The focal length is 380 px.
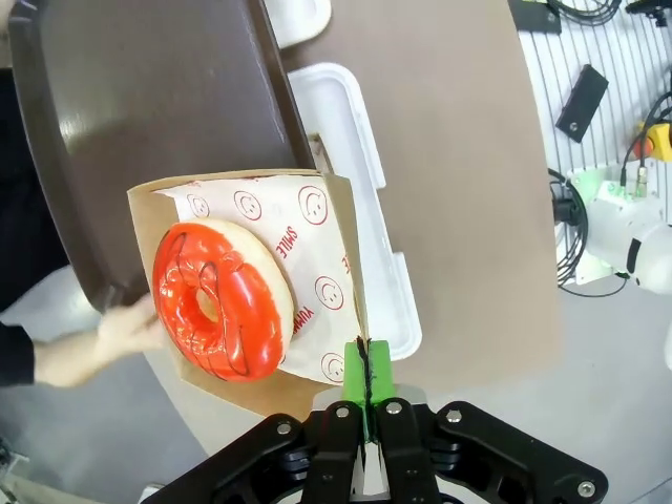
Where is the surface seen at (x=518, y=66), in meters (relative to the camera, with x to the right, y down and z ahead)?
(0.260, -0.269, 0.449)

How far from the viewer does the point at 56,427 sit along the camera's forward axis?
7.610ft

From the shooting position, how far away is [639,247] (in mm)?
472

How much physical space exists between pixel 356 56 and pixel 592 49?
0.491 m

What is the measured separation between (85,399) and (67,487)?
1.995 m

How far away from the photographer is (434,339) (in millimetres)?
616

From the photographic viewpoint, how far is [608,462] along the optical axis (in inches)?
67.56

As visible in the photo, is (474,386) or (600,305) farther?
(600,305)

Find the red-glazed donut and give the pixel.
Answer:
(222, 299)

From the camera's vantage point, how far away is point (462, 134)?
494 mm

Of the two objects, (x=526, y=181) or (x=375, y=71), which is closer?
(x=375, y=71)

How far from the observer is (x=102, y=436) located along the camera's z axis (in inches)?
87.73

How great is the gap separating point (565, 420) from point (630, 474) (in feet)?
3.916

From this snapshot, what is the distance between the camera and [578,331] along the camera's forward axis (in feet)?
4.541

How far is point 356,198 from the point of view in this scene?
532mm

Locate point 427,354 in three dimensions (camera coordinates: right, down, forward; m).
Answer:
(0.160, 0.168, 0.627)

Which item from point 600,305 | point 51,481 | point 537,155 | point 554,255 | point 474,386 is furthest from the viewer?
point 51,481

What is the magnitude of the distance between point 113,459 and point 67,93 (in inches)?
119.60
